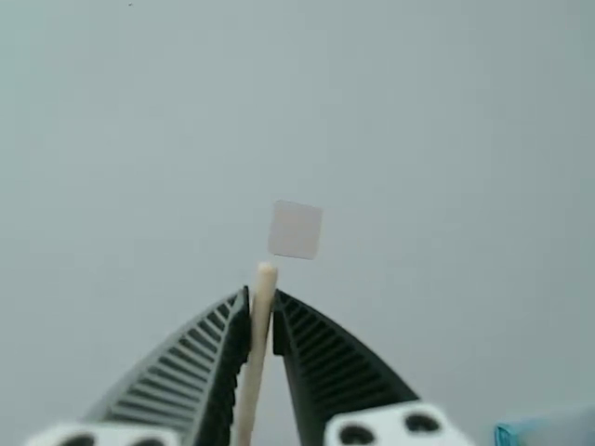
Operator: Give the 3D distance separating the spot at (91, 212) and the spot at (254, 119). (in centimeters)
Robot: I get 18.1 cm.
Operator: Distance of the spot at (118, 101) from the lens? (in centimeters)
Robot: About 39.5 cm from the camera.
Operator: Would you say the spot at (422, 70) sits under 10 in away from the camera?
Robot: no
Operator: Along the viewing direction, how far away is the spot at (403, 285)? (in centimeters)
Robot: Close to 49.0 cm.
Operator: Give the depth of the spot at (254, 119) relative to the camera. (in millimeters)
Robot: The depth is 433 mm.
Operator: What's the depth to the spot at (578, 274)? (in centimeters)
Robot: About 55.9 cm from the camera.
